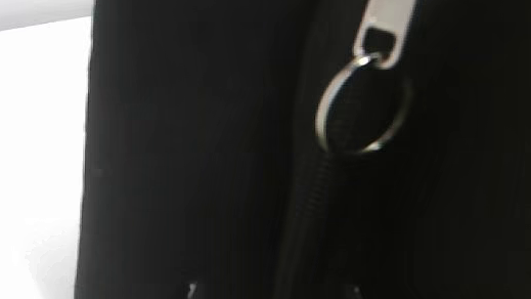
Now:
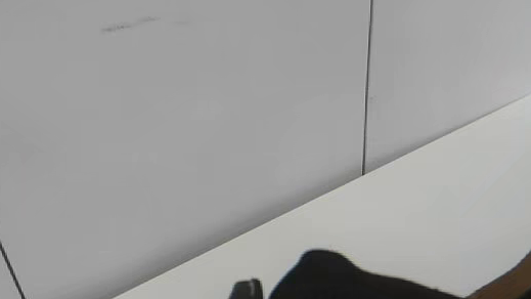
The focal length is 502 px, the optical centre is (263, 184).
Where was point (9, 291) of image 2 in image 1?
out of view
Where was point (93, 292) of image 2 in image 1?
out of view
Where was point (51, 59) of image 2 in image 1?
out of view
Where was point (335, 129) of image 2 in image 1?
out of view
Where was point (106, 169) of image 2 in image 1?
out of view
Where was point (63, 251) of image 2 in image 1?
out of view
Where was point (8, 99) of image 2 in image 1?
out of view
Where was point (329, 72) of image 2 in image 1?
out of view
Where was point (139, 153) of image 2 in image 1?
out of view
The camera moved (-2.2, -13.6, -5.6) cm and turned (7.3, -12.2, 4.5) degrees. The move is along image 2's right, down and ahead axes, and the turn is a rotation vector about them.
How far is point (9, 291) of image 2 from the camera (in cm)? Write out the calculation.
Match in image 1: out of view, so can't triangulate
Depth ≈ 38.5 cm
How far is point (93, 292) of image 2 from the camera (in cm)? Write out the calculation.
Match in image 1: out of view, so can't triangulate
Depth ≈ 43.1 cm
